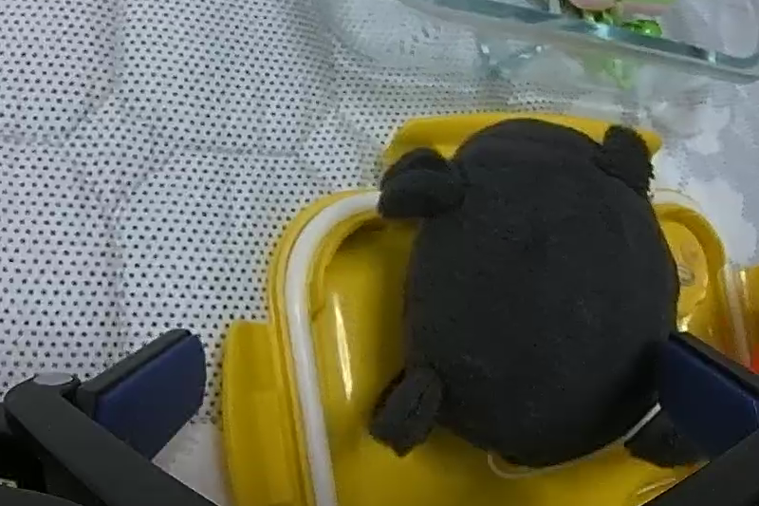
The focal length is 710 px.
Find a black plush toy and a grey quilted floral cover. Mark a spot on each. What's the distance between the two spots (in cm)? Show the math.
Black plush toy: at (540, 277), depth ≈ 14.2 cm
Grey quilted floral cover: at (8, 84), depth ≈ 16.1 cm
Offset in the image plane ≈ 14.0 cm
Depth offset = 16.1 − 14.2 = 1.9 cm
Straight-line distance = √(offset in the image plane² + depth offset²) = √(14.0² + 1.9²) = 14.1 cm
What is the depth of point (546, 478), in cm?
19.7
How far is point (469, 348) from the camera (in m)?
0.14
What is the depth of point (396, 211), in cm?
15.2
